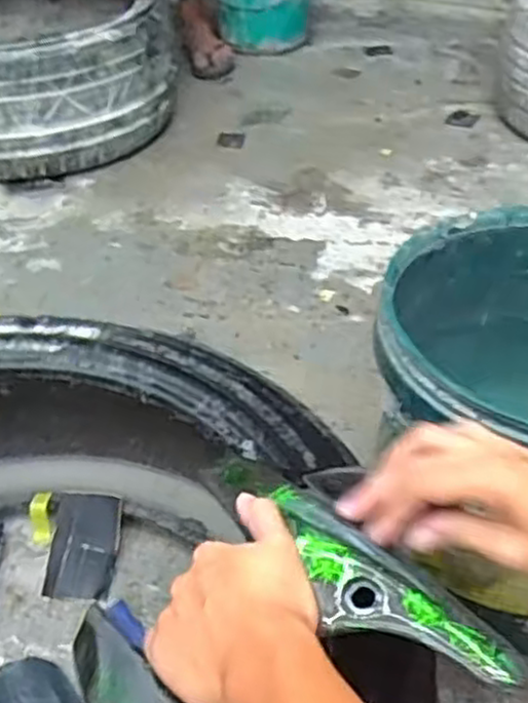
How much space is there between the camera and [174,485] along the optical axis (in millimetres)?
854

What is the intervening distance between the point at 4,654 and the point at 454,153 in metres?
1.302

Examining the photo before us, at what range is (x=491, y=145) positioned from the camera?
64.56 inches

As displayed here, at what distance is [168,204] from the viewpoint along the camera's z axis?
4.726 feet

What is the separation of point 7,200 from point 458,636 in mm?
1285

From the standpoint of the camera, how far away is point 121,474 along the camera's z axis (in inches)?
33.67

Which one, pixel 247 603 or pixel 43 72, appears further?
pixel 43 72

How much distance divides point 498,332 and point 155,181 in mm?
922

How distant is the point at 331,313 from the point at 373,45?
4.072ft

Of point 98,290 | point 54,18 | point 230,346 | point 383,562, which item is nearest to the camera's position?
point 383,562

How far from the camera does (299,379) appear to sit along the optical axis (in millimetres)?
1039

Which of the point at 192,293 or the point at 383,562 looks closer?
the point at 383,562

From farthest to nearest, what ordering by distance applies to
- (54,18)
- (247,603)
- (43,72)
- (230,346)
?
1. (54,18)
2. (43,72)
3. (230,346)
4. (247,603)

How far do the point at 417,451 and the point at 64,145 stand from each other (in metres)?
1.239

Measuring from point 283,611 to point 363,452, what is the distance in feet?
1.897

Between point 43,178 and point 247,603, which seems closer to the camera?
point 247,603

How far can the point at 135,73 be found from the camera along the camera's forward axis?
1.492 metres

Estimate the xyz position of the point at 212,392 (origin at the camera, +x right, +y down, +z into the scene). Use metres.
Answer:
(-0.046, 0.036, 0.661)

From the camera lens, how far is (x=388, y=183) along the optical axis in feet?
4.909

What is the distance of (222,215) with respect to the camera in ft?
4.641

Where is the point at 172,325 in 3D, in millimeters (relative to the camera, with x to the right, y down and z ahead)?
(-142, -39, 1161)

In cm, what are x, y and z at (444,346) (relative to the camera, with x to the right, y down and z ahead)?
(17.9, -0.4, 76.9)

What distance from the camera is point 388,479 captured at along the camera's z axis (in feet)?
1.426
